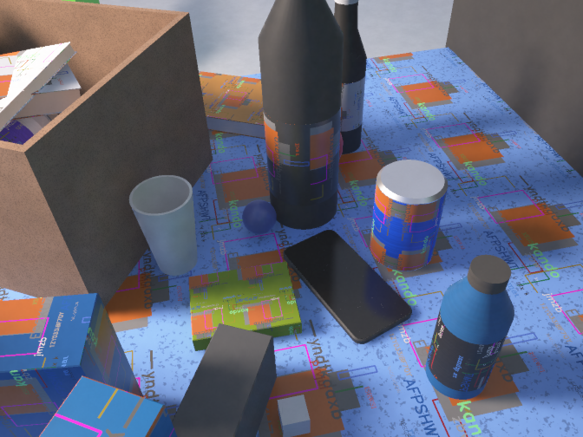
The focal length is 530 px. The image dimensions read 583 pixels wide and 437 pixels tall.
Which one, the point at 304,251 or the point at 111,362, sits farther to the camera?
the point at 304,251

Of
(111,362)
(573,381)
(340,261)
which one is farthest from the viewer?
(340,261)

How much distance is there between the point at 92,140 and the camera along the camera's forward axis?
1.656ft

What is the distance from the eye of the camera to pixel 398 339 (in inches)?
21.32

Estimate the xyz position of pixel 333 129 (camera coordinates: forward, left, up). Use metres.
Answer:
(0.583, -0.046, 0.098)

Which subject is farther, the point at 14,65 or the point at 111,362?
the point at 14,65

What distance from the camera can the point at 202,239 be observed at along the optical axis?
0.657 m

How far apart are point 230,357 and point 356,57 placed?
42.7cm

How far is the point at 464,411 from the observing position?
483 millimetres

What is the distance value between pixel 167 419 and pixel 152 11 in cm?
50.1

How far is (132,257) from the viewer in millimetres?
617

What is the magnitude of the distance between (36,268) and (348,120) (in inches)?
17.42

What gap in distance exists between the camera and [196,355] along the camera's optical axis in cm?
53.3

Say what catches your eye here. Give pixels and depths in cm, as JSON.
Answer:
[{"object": "phone", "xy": [347, 286], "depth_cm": 58.4}, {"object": "ball", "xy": [258, 217], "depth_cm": 63.1}, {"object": "cube", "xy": [293, 416], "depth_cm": 45.8}, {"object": "bottle", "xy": [470, 329], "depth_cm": 42.3}]

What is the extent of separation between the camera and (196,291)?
0.569 m

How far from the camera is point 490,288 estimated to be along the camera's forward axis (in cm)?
40.4

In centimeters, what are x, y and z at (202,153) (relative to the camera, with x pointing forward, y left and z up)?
(74.3, 12.7, 9.2)

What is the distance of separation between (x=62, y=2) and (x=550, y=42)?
2.167 feet
